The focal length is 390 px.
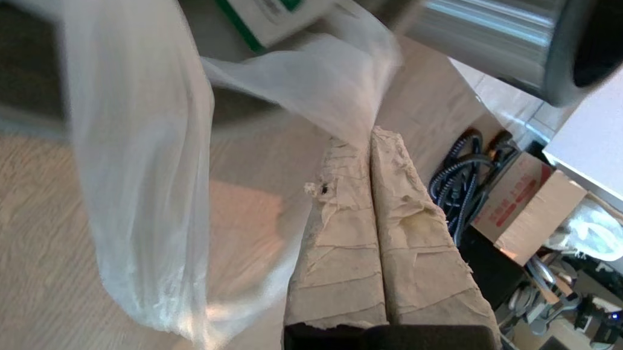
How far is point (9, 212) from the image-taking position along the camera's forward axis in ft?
1.41

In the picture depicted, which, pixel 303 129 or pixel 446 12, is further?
pixel 303 129

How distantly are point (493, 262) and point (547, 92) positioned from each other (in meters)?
1.11

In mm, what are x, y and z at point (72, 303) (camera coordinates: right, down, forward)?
(-329, 176, 554)

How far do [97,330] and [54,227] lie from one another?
23.1cm

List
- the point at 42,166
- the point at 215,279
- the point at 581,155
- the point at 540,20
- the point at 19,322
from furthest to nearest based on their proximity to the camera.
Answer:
the point at 581,155 > the point at 215,279 > the point at 19,322 > the point at 42,166 > the point at 540,20

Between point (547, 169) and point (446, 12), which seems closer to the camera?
point (446, 12)

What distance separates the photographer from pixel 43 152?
1.353 ft

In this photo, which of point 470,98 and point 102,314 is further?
point 470,98

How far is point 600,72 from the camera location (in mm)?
306

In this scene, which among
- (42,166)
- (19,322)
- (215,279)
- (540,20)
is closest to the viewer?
(540,20)

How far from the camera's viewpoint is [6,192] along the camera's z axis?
41.6cm

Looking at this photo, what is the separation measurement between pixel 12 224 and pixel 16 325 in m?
0.17

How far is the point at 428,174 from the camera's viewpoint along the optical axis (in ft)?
3.18

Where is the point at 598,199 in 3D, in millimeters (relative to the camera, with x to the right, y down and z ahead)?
(850, 73, 1099)

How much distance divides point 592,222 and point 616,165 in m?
0.29

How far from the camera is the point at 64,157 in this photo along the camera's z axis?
427mm

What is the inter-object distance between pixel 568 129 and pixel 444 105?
0.46m

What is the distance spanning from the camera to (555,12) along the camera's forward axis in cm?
21.7

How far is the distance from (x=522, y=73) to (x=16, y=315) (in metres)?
0.63

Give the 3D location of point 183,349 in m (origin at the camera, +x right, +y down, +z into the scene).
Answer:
(-0.249, 0.342, 0.782)

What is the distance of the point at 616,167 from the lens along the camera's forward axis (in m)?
0.93

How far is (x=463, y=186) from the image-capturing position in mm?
1051
